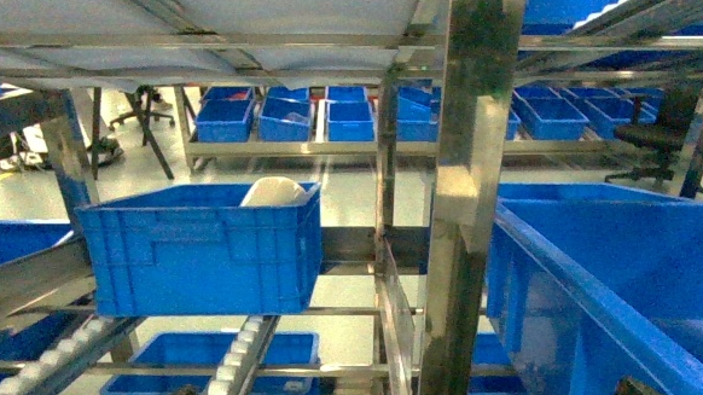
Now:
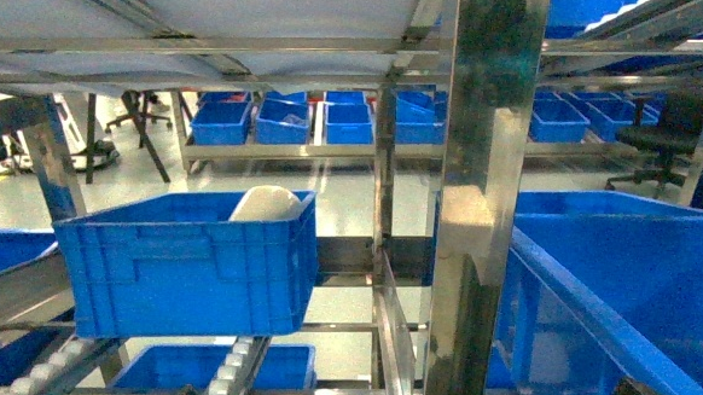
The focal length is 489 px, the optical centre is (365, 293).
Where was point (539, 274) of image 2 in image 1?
[527, 249]
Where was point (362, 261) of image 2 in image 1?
[365, 250]
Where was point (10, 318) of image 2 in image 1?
[30, 301]
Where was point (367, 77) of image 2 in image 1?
[370, 72]
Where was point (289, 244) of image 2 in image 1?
[297, 229]
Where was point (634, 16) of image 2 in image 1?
[617, 14]
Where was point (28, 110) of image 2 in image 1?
[46, 105]
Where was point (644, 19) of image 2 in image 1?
[625, 17]
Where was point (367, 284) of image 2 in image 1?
[370, 273]
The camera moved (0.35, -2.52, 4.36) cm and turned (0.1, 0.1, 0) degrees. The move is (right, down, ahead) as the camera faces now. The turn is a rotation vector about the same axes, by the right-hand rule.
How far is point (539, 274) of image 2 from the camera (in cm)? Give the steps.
Same point in image 1: (527, 249)
Lens distortion: small
Without the rotation = (527, 249) rotated by (-0.1, -0.1, 0) degrees = (526, 250)
Shift in y = 250 − 274 = -24 px
Pixels from centre = 250 − 293 = -43 px
Depth = (focal length × move down − pixels from centre × move ahead) ÷ shift = (489 × (-2.52) − (-43) × 4.36) ÷ (-24) = (-1232.28 − (-187.48)) ÷ (-24) = -1044.8 ÷ (-24) = 43.5 cm
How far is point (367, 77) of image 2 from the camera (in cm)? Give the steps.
Same point in image 1: (370, 72)
Lens distortion: small
Without the rotation = (370, 72) rotated by (-0.1, -0.1, 0) degrees = (369, 73)
Shift in y = 73 − 77 = -4 px, too small to triangulate
Estimated depth ≈ 70.9 cm
